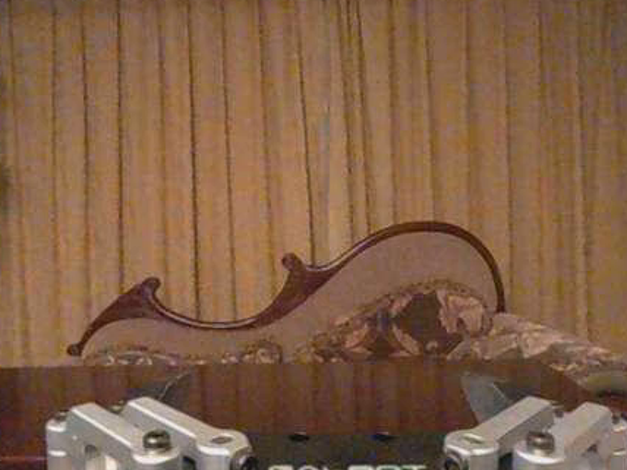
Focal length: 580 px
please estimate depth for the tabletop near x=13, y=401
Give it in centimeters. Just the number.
83.6
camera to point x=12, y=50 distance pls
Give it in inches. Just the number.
110.5
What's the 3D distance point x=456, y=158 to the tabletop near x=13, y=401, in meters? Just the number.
2.327
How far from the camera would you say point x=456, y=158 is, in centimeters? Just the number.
277.4
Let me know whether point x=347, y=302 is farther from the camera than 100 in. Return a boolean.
false
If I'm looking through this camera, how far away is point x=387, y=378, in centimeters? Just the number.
91.8
